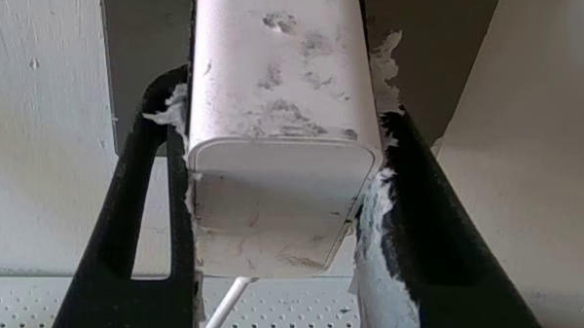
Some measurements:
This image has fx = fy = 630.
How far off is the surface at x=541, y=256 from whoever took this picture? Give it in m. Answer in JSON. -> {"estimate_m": 0.224}
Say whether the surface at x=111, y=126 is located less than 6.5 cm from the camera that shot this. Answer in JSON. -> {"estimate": false}
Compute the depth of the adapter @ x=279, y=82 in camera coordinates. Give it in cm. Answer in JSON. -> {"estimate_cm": 10.0}
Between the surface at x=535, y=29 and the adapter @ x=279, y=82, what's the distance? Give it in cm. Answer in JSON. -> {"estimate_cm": 8.6}
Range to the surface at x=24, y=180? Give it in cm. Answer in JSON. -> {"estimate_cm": 18.3}
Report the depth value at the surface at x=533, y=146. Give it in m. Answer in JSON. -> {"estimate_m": 0.186}
